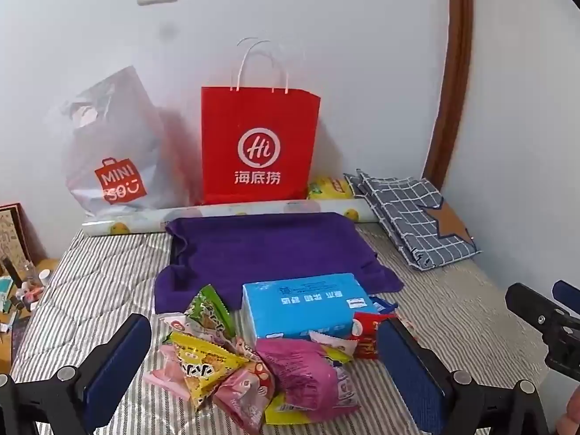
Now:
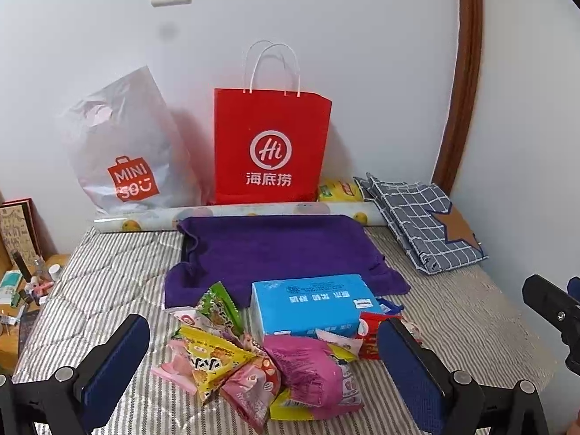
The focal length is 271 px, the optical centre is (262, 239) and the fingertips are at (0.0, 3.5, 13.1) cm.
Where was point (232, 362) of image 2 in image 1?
[224, 368]
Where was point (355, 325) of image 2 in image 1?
[349, 325]
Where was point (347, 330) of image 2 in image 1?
[341, 331]
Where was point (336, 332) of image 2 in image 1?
[329, 333]
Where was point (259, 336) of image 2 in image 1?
[251, 339]
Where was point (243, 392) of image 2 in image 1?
[236, 398]
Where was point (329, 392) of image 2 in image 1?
[324, 395]
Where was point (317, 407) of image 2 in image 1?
[312, 410]
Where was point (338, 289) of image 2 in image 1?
[330, 289]
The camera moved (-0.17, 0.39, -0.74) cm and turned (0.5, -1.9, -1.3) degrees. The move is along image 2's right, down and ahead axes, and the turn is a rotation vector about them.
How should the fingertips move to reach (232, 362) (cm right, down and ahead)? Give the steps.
Same point in image 1: (224, 368)
Lens distortion: too large to triangulate
Estimated depth ≈ 23.5 cm
Right of the camera ≈ -2.9 cm
Down from the camera ≈ 11.6 cm
Offset = (right, down, depth) - fingertips = (-2.9, 11.6, 23.5) - (0.0, 3.5, 13.1) = (-2.9, 8.1, 10.4) cm
Between the fingers? no
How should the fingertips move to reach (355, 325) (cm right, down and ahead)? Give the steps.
Same point in image 1: (349, 325)
Lens distortion: small
With the camera's turn undone = (349, 325) rotated by (-0.5, 1.9, 1.3) degrees = (357, 331)
Shift in y = 331 - 325 = 6 px, too small to triangulate
Estimated depth ≈ 29.9 cm
Right of the camera ≈ 11.1 cm
Down from the camera ≈ 10.3 cm
Offset = (right, down, depth) - fingertips = (11.1, 10.3, 29.9) - (0.0, 3.5, 13.1) = (11.1, 6.8, 16.8) cm
Between the fingers? no
